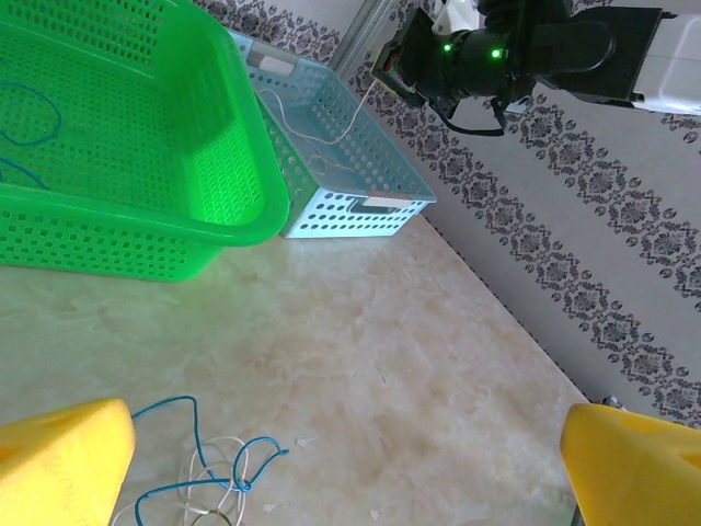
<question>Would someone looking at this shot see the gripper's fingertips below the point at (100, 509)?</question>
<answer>No.</answer>
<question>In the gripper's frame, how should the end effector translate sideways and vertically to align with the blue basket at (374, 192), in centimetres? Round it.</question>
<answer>Right: 3cm, down: 6cm.</answer>
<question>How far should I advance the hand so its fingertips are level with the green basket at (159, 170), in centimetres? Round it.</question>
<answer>34cm.</answer>
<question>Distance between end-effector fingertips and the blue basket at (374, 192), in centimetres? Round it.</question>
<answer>37cm.</answer>
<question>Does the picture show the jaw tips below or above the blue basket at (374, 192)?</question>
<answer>Below.</answer>
